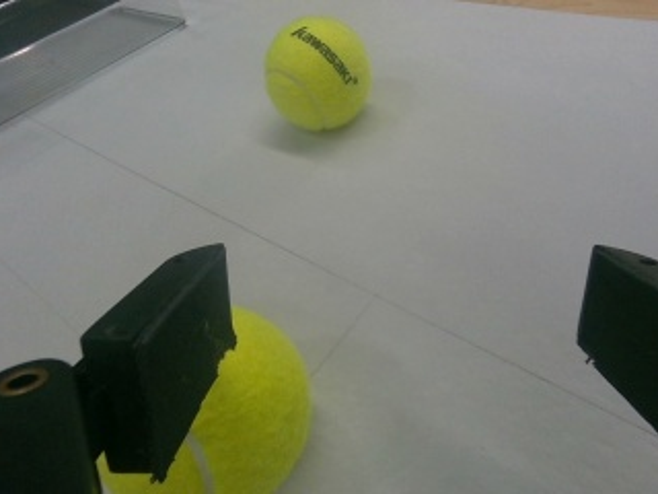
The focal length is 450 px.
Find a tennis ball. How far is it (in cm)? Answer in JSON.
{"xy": [317, 66], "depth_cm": 25.4}
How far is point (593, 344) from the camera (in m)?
0.092
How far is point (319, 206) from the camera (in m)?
0.252
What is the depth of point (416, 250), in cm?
22.0
